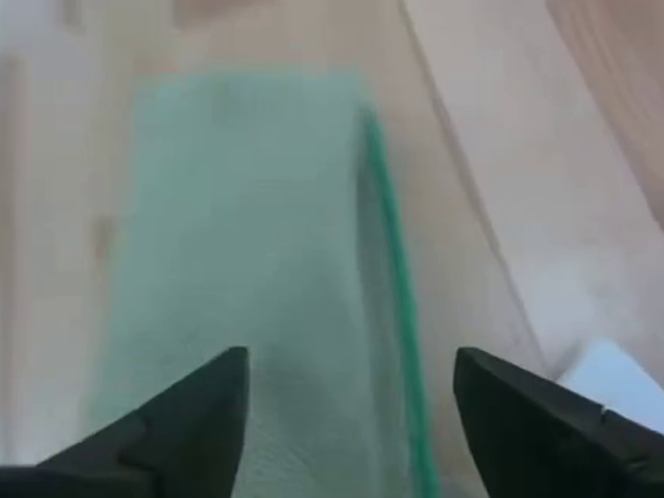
Along the hand's own axes, what displacement gets it to the sage-green microfiber towel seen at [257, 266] (millimeters)?
Answer:
26 millimetres left, 2 millimetres up and 59 millimetres forward, gripper frame.
